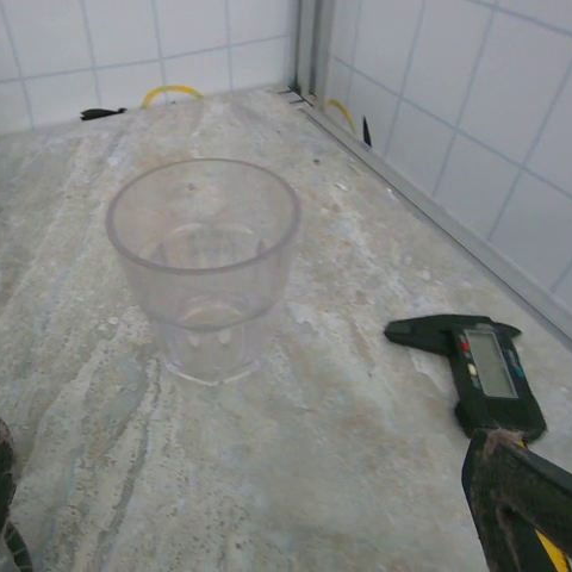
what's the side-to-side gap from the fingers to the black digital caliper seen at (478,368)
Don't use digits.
Right by twelve centimetres
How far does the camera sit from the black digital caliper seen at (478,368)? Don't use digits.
Twenty-three centimetres
